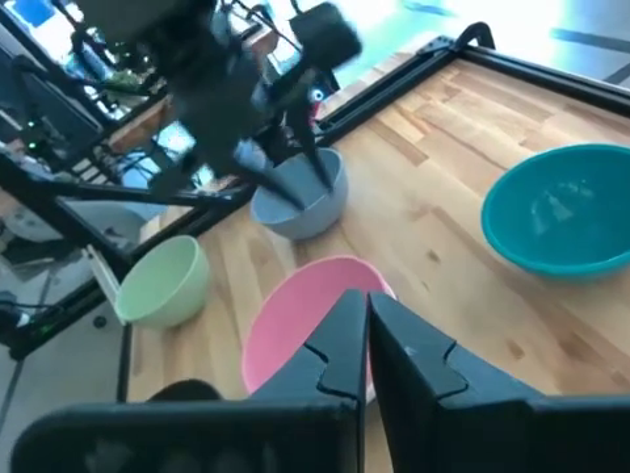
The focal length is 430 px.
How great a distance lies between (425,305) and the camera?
448mm

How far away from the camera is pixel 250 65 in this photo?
9.89 inches

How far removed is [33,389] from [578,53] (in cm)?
339.2

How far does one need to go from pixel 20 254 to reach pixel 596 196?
2725mm

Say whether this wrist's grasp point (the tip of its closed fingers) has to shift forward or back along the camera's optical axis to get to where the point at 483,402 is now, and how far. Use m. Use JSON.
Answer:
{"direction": "back", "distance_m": 0.053}

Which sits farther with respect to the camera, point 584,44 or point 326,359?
point 584,44

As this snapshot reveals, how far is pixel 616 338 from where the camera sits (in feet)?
1.090

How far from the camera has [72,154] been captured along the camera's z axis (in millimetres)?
1812

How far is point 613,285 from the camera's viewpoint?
36.0cm

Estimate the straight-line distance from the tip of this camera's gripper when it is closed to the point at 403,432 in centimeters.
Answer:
3.6

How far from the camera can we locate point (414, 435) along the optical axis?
0.233 feet

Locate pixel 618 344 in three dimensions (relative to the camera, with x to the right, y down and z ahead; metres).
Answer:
(0.244, 0.087, 0.328)

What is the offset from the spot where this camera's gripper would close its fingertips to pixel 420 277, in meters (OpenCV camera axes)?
(0.103, 0.028, 0.368)

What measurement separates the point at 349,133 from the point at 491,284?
0.445 meters

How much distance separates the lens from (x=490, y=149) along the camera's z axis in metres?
0.559

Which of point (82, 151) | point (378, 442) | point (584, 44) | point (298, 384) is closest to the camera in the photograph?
point (298, 384)

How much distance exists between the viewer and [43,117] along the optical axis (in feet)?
6.297

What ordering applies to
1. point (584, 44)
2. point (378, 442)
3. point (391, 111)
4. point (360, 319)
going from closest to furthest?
point (360, 319) → point (378, 442) → point (391, 111) → point (584, 44)

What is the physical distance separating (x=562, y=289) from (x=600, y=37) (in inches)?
88.51

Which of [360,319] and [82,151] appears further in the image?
[82,151]

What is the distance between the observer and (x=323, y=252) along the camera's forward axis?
590 millimetres

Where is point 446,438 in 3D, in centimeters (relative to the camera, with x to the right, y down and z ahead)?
(1.8, 2.8, 5.8)

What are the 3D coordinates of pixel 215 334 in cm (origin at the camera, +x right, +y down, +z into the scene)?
(-13.5, 13.4, 59.1)

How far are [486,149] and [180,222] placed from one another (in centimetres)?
56.5

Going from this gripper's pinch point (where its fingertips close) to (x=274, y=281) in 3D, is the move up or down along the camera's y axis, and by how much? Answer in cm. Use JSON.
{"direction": "down", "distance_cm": 4.5}

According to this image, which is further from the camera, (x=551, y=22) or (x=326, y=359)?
(x=551, y=22)

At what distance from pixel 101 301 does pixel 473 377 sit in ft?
2.872
